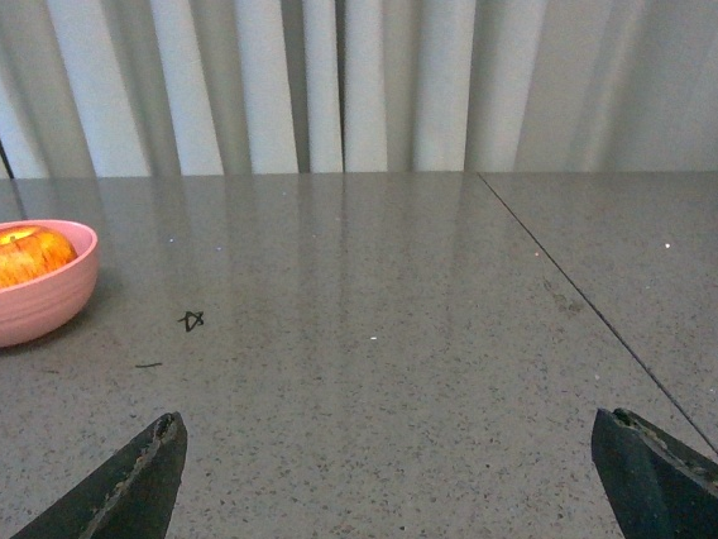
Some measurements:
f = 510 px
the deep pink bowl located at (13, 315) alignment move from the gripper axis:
left 0.206 m, down 0.088 m
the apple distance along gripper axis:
0.226 m
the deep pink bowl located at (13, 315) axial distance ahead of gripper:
0.188 m
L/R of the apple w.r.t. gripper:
left
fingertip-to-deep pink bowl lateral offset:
left 0.206 m
